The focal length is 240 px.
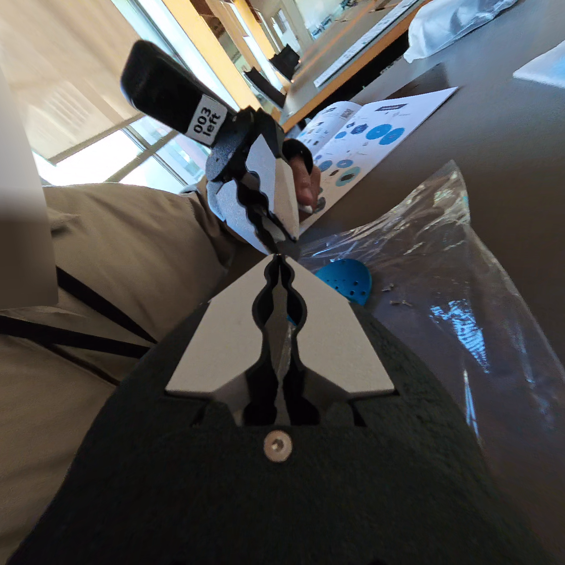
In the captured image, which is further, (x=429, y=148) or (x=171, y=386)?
(x=429, y=148)

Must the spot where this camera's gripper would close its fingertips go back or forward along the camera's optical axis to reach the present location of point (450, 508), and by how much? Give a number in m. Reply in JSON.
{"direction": "back", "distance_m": 0.111}

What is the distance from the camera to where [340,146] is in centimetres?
43.9

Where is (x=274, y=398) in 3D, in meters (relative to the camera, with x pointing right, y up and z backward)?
(-0.006, -0.099, -0.202)

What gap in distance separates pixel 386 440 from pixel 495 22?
595 mm

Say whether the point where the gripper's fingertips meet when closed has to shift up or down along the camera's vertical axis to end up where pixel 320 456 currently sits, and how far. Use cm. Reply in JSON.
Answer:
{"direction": "down", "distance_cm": 5.0}

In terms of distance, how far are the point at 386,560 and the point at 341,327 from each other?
2.16 inches

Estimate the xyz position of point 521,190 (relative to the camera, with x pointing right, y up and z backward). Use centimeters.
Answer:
(17.6, 6.8, -17.5)

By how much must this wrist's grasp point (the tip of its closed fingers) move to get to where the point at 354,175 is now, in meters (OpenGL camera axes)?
(0.106, 0.141, -0.195)

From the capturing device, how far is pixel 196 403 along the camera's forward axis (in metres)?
0.061

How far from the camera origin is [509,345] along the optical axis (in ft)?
0.418

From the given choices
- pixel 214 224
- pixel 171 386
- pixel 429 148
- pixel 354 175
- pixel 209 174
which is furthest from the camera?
pixel 214 224

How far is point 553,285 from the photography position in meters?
0.131

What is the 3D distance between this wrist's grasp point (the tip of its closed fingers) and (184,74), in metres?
0.167

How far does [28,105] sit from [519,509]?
2653mm

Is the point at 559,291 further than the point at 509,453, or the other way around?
the point at 559,291

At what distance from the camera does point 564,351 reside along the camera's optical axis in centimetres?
11.3

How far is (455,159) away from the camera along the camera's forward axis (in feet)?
0.776

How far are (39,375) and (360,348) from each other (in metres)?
0.290

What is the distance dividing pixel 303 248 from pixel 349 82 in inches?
36.63

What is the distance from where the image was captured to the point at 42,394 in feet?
0.686

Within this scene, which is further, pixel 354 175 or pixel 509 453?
pixel 354 175

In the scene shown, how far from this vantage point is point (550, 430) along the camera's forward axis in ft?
0.336

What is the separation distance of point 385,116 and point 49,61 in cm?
272.9

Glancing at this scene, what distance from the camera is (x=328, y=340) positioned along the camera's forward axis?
79mm

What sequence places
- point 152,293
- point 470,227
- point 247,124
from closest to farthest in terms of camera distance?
1. point 470,227
2. point 247,124
3. point 152,293

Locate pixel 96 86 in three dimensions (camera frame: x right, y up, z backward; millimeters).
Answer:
(-1594, 1684, -2033)
